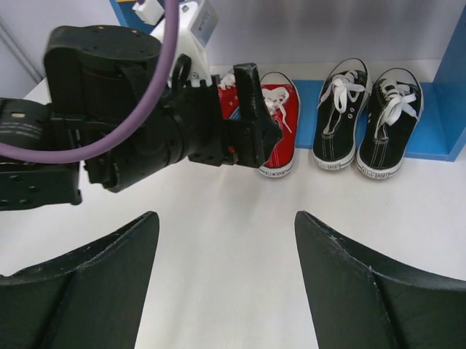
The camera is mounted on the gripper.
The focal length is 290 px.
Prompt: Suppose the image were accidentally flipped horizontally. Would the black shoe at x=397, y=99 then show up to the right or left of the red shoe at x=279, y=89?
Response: Left

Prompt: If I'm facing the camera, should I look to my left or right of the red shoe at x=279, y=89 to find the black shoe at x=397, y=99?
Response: Left

